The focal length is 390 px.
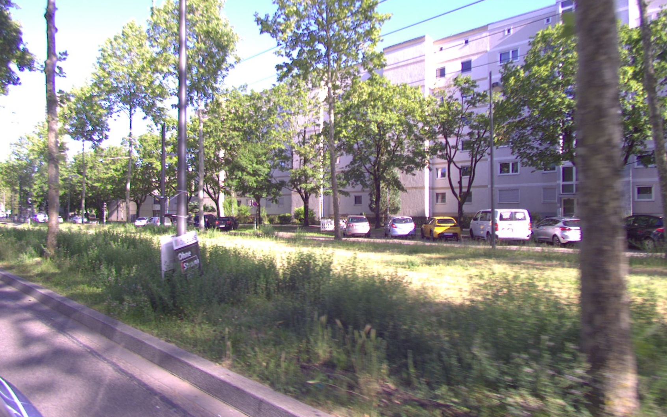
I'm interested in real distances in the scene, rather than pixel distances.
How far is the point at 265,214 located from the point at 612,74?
5451cm

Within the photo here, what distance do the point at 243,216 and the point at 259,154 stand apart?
69.6ft

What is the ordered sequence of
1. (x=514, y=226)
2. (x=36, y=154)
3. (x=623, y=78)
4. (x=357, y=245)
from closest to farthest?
(x=623, y=78)
(x=357, y=245)
(x=514, y=226)
(x=36, y=154)

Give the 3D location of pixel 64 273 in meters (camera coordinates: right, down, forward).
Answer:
(-5.63, 1.33, 8.17)

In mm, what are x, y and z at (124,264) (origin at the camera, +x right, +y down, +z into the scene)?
(-4561, 1193, 8514)

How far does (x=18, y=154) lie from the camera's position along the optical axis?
2282 inches

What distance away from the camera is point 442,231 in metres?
23.4

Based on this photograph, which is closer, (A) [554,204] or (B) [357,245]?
(B) [357,245]

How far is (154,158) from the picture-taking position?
57230mm

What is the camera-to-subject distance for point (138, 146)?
61.7m

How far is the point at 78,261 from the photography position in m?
8.37

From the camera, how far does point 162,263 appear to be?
8.57m

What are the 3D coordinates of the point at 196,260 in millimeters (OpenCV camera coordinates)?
(-3071, 1142, 8811)

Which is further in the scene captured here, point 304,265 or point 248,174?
point 248,174

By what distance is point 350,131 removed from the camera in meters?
31.5

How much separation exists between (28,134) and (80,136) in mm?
25878

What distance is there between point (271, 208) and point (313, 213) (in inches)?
514

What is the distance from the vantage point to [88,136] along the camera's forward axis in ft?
143

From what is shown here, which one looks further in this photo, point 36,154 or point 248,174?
point 36,154

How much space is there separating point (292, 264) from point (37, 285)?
5271mm

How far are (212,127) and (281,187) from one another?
33.5ft

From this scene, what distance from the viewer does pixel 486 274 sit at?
8058mm

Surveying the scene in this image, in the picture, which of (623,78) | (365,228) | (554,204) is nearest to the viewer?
(623,78)
